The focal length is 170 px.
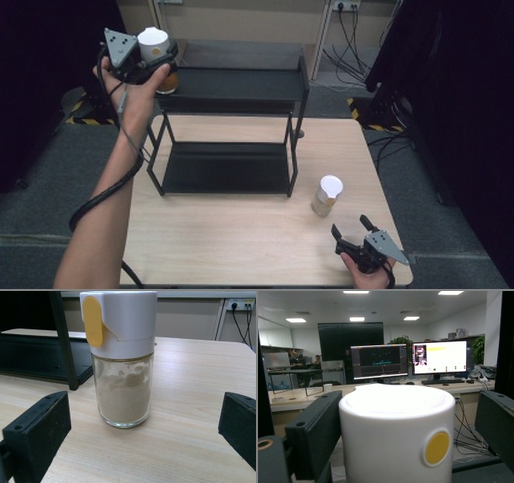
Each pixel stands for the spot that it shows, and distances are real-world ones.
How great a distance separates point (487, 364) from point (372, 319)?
2.943 m

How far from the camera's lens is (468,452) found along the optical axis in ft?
5.536

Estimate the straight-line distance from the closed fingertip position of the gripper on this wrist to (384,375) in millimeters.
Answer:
1716

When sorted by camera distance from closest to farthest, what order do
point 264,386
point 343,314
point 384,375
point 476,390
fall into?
1. point 264,386
2. point 476,390
3. point 384,375
4. point 343,314

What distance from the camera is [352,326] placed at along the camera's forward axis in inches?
126.12

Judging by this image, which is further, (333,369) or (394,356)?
(333,369)

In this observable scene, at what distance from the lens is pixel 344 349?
3.199m

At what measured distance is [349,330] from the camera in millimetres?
3194

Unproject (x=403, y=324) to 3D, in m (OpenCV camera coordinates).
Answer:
(0.468, -1.667, 4.659)

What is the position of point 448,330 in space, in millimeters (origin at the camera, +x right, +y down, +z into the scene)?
(1775, -1592, 4808)

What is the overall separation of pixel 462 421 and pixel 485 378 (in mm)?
486

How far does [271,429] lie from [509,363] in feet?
5.181

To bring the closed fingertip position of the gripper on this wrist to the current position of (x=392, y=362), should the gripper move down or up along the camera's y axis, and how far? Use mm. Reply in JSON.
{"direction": "up", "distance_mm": 263}

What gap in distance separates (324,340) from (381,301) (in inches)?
54.21

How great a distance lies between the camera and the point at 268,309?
10.513 ft

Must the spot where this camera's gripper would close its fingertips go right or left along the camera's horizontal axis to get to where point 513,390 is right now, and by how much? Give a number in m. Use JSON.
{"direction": "right", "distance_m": 0.851}

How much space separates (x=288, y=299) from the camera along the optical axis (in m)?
3.028

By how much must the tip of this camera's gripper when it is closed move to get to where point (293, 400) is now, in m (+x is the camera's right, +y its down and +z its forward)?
(-0.742, 0.096, 1.294)

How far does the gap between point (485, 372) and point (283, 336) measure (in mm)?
3916

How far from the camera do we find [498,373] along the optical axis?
118.5 centimetres

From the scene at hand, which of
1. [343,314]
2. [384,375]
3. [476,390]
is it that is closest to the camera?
[476,390]

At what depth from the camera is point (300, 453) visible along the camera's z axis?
0.221 feet

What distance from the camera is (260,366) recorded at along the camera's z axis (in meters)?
1.000

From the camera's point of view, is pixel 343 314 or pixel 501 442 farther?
pixel 343 314

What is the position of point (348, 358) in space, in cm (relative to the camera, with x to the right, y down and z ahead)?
(-69.3, -52.2, 324.3)

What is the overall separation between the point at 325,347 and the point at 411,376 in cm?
183.3
